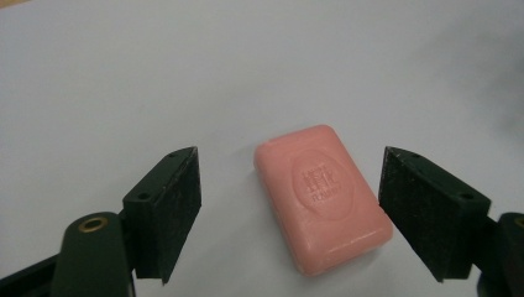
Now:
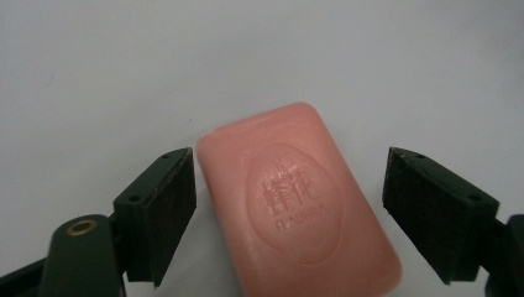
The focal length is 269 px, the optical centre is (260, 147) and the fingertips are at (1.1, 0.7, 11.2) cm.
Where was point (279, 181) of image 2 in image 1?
[312, 172]
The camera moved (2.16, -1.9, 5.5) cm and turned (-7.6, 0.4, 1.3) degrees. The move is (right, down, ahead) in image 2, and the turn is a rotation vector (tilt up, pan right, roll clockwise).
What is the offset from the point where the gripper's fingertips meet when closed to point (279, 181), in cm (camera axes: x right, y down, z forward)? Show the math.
In image 1: (312, 172)
Lens distortion: small
Without the rotation = (312, 172) rotated by (7.6, -0.4, -1.3) degrees = (310, 135)
Parallax in y = 135 - 181 = -46 px
Pixels from centre = 135 - 147 = -12 px
Depth = (focal length · move down - pixels from centre · move ahead) / parallax = (269 · (-1.9) - (-12) · 5.5) / (-46) = (-511.1 - (-66)) / (-46) = -445.1 / (-46) = 9.7 cm
Right of the camera = (x - centre x) · depth / focal length = (279 - 260) · 9.7 / 269 = 0.7 cm
Down from the camera = (y - centre y) · depth / focal length = (181 - 147) · 9.7 / 269 = 1.2 cm
Offset = (right, down, depth) - fingertips = (0.7, 1.2, 9.7) - (1.1, 0.7, 11.2) = (-0.4, 0.5, -1.5) cm
Between the fingers? yes
